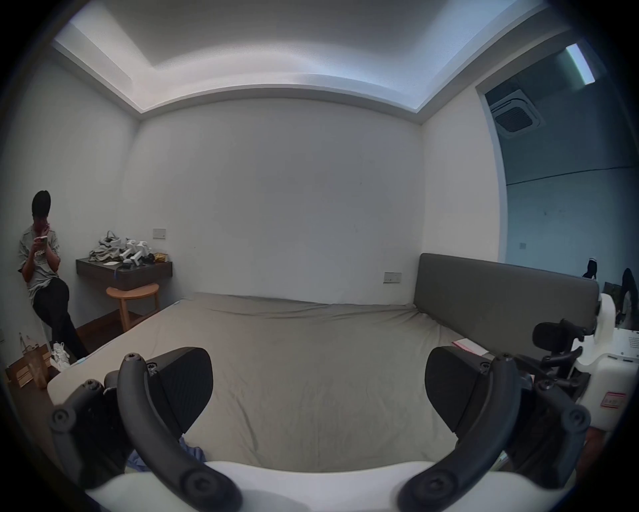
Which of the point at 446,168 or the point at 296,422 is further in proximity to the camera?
the point at 446,168

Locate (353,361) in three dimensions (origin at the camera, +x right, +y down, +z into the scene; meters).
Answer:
(0.152, 0.471, 0.761)

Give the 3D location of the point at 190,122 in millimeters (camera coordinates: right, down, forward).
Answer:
(-1274, -1324, 1268)

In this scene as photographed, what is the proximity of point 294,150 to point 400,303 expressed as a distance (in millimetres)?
1650

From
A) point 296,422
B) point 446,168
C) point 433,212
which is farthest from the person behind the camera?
point 433,212

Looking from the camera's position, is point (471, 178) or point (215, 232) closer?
point (471, 178)

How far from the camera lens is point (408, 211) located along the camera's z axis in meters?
1.555

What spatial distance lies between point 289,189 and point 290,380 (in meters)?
1.311

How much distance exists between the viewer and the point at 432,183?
1.434 m

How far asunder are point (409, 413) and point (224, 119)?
2.314 m

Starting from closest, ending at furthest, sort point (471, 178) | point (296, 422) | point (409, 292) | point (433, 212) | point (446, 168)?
1. point (296, 422)
2. point (471, 178)
3. point (446, 168)
4. point (433, 212)
5. point (409, 292)

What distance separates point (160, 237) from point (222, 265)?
0.720 m

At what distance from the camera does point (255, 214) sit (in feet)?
4.688

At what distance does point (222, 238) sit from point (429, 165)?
77.21 inches

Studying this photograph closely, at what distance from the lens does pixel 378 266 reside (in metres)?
1.570

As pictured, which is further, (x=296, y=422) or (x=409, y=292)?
(x=409, y=292)

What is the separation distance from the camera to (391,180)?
4.975 ft

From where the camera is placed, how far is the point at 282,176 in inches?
56.01

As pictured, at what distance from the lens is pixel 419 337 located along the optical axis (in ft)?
3.210

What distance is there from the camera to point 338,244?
151.9cm

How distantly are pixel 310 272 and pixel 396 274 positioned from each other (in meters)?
0.767

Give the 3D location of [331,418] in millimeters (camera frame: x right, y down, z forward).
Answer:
(37, 491, 437)

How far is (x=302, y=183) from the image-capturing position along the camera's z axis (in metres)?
1.445
